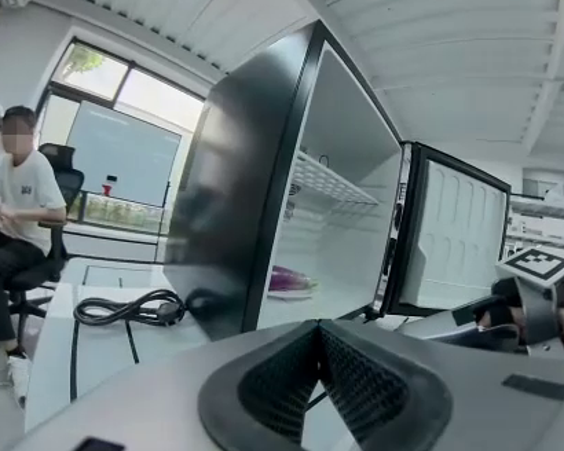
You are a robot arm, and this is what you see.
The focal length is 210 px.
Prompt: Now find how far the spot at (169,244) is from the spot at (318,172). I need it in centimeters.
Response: 36 cm.

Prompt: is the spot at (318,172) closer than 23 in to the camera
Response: Yep.

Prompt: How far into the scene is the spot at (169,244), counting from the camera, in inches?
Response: 18 in.

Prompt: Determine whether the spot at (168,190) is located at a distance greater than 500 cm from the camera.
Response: Nope.

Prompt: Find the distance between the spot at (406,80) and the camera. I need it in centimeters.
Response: 184 cm.

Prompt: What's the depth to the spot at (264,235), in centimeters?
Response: 23 cm.

